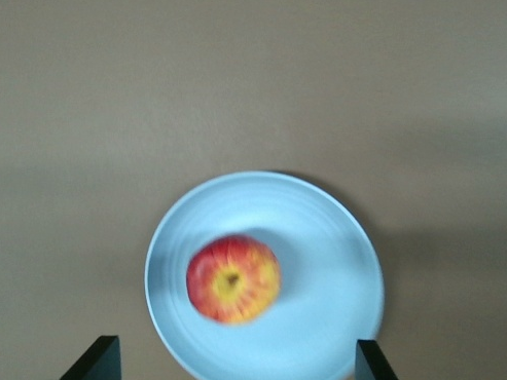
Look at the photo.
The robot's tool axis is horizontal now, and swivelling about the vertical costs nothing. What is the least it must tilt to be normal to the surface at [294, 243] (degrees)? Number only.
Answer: 85
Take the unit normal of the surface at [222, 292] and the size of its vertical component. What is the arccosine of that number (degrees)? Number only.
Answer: 6
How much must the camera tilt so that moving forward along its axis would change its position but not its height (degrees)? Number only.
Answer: 78
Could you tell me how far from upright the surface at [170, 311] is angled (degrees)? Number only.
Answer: 61
